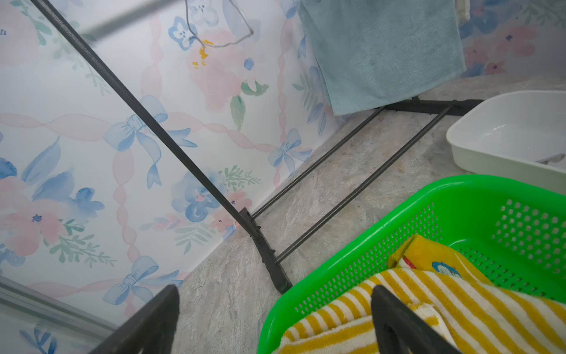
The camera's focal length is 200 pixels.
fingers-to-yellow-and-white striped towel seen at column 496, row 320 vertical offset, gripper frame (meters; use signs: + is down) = +0.10
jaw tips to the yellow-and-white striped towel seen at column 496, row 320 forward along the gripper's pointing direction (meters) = 0.04
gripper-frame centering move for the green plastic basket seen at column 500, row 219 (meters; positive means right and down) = +0.29, +0.07
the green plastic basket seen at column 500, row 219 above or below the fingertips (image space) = above
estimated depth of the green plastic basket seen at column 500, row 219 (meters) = 0.26
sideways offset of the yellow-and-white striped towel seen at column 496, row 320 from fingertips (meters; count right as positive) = +0.20
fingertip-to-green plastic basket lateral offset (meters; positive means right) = +0.29
